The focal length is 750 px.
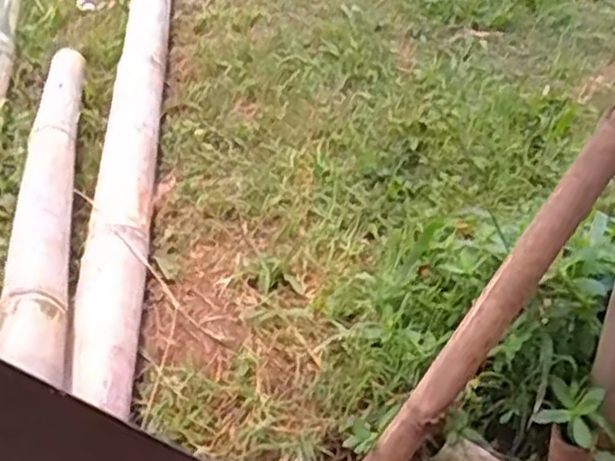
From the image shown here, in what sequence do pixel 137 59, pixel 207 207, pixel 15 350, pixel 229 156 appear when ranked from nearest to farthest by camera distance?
pixel 15 350 < pixel 207 207 < pixel 229 156 < pixel 137 59

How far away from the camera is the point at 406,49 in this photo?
4.877 feet

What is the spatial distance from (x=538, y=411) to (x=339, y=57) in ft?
2.90

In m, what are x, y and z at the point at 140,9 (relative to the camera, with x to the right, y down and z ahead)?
(-0.334, -0.446, 1.589)

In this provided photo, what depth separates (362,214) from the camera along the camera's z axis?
42.09 inches

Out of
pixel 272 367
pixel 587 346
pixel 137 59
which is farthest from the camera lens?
pixel 137 59

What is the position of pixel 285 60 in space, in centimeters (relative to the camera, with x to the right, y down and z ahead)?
(-3.9, -31.7, 144.2)

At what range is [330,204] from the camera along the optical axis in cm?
109.9

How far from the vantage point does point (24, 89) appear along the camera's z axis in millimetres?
1477

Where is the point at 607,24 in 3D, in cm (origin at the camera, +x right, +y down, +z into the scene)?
(62.4, -42.8, 153.8)

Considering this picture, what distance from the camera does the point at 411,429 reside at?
0.74m

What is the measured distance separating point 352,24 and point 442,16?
7.58 inches

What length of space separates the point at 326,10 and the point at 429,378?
109.7 cm

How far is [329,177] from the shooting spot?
1.14m

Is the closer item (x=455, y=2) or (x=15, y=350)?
(x=15, y=350)

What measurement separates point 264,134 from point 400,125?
0.22 m

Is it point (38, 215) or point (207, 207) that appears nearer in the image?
point (38, 215)

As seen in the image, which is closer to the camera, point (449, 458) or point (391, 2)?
point (449, 458)

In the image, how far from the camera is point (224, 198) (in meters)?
1.13

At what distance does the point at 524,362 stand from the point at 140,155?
621 millimetres

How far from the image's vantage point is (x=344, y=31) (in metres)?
1.54

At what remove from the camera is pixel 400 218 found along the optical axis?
3.466 ft

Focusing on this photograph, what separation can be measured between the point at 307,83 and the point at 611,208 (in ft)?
1.99
